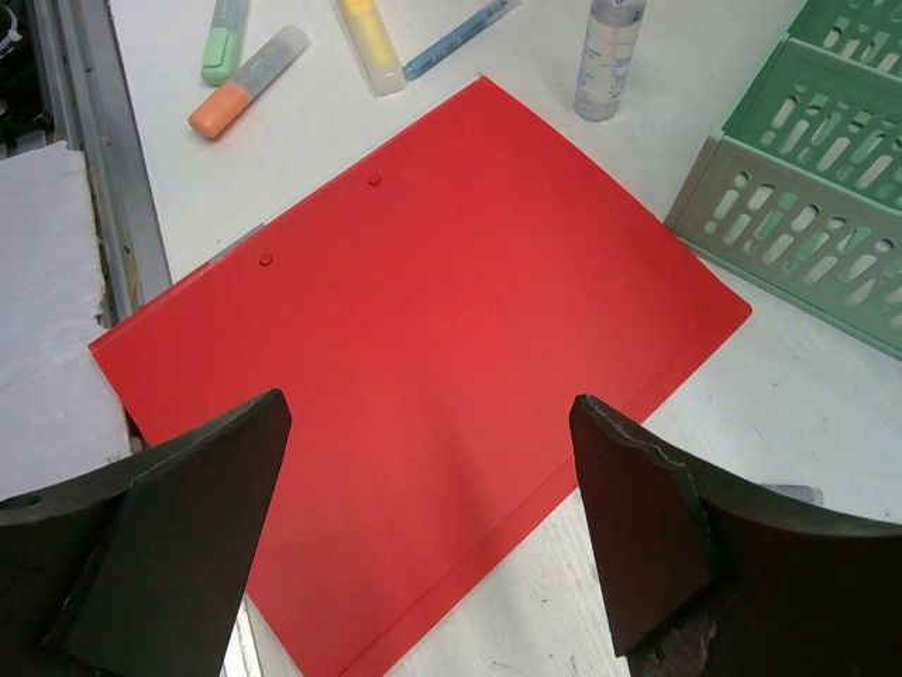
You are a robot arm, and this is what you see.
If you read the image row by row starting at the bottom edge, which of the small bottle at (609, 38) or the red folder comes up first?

The red folder

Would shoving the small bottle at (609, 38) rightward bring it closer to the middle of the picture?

No

